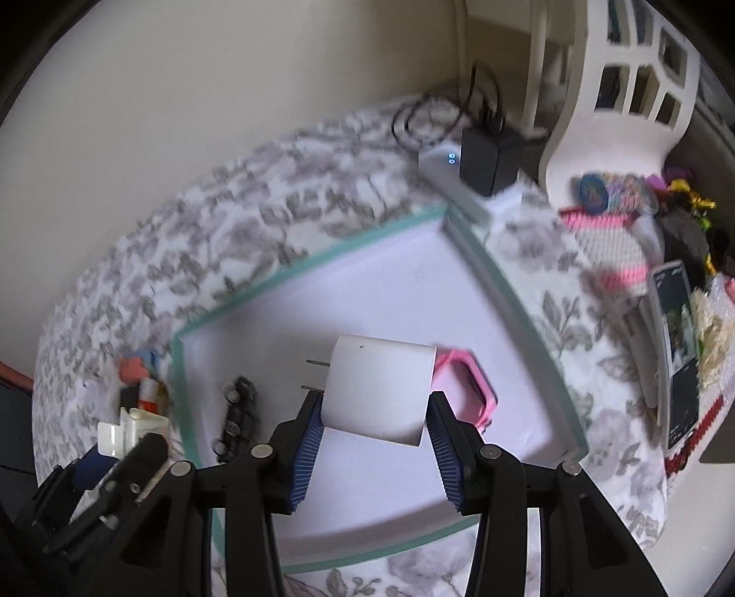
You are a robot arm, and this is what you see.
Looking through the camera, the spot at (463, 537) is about 0.158 metres away.
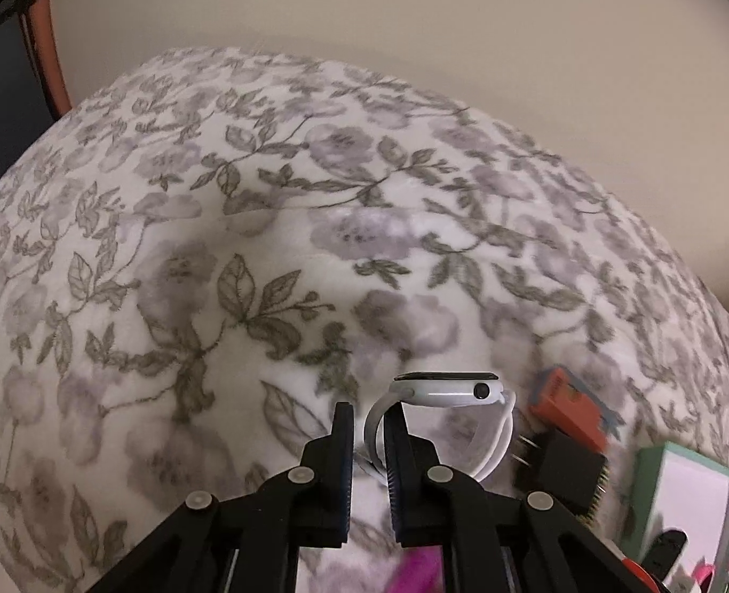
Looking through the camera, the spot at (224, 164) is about 0.258 metres away.
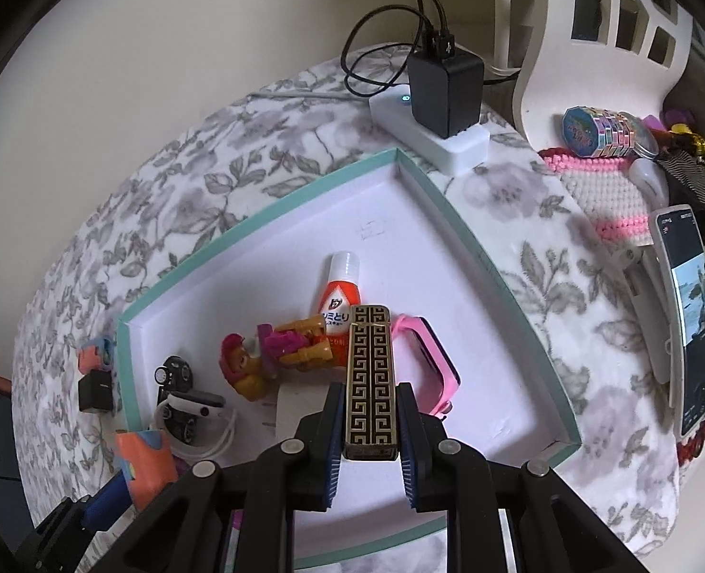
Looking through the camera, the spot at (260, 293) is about 0.216 metres away.
